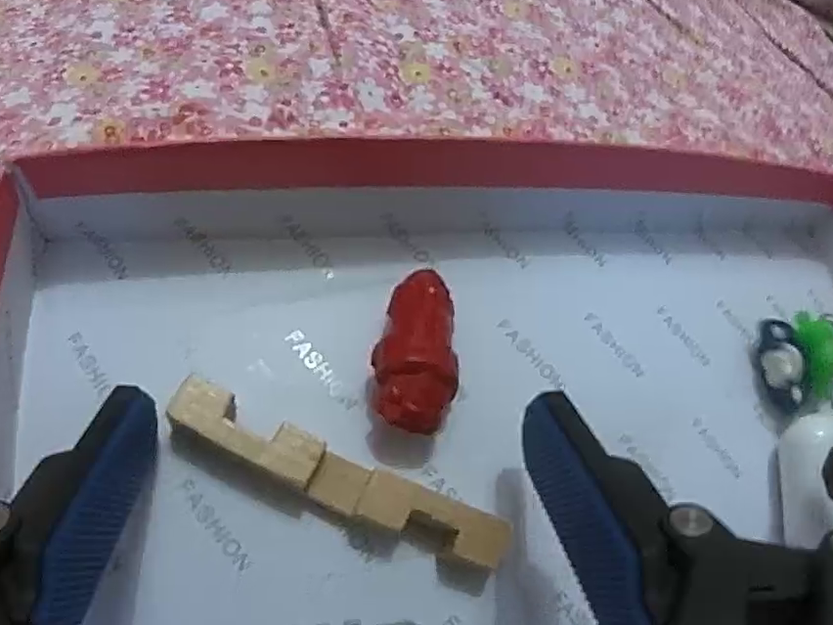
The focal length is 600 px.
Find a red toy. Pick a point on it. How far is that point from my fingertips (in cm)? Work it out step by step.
Where the fingertips would meet: at (335, 394), depth ≈ 13.1 cm
Red toy: at (412, 358), depth ≈ 12.5 cm
Forward = object depth - fingertip depth = 12.5 - 13.1 = -0.6 cm
Right of the fingertips ≈ 1.6 cm
Down from the fingertips ≈ -0.9 cm
Straight-line distance = √(forward² + right² + down²) = √((-0.6)² + 1.6² + (-0.9)²) = 1.9 cm
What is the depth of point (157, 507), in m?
0.115
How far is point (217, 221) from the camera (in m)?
0.146
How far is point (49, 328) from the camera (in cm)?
13.4
